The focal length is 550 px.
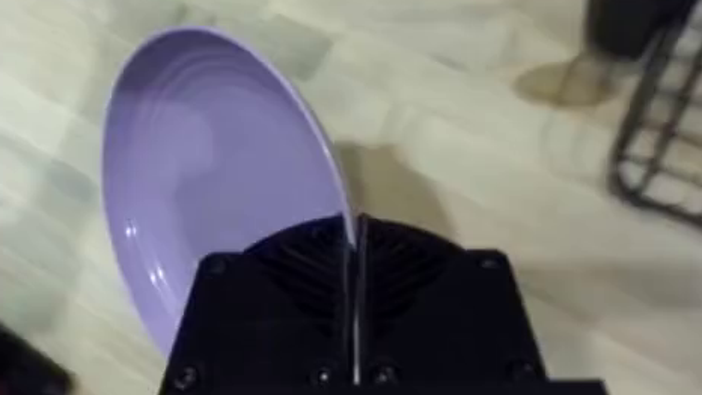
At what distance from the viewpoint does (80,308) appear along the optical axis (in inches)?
19.18

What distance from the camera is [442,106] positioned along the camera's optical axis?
0.45m

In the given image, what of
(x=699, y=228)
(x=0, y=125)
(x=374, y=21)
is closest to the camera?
(x=699, y=228)

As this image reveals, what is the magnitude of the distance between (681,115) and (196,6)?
0.42m

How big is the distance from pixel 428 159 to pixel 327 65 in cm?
12.0

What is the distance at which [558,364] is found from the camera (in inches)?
16.08

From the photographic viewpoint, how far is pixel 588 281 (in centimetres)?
41.0

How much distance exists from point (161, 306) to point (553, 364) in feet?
0.97

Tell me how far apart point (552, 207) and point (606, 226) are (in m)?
0.04

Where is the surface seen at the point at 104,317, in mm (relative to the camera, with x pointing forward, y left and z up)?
(482, 215, -104)

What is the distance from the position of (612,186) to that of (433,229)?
0.14 m

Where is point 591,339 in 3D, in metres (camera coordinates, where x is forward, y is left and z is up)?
(0.406, -0.175, -0.104)

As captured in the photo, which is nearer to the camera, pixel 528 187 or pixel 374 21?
pixel 528 187

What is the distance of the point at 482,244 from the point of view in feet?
1.41

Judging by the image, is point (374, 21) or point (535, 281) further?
point (374, 21)

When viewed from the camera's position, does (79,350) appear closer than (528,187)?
No

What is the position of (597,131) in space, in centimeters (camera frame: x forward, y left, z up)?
(42.0, -18.7, 5.0)

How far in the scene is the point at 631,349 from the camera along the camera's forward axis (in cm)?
40.0

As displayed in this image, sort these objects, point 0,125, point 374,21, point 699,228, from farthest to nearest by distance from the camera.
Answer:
1. point 0,125
2. point 374,21
3. point 699,228

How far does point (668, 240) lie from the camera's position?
40.2cm

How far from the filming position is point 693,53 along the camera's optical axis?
411 mm

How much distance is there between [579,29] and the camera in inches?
16.94
